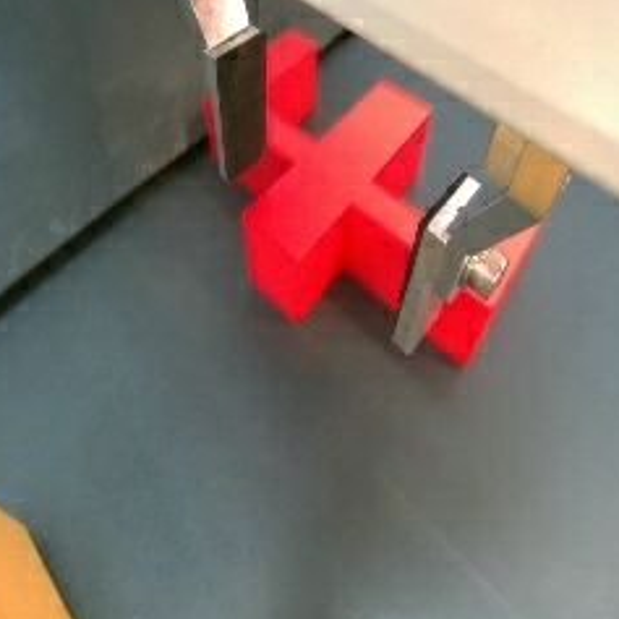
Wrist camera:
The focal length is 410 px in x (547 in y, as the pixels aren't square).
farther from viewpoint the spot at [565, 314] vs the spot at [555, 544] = the spot at [565, 314]
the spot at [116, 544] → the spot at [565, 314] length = 193 millimeters
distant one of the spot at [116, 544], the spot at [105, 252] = the spot at [105, 252]
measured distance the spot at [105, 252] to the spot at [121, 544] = 107 millimeters
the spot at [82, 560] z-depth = 132 millimeters
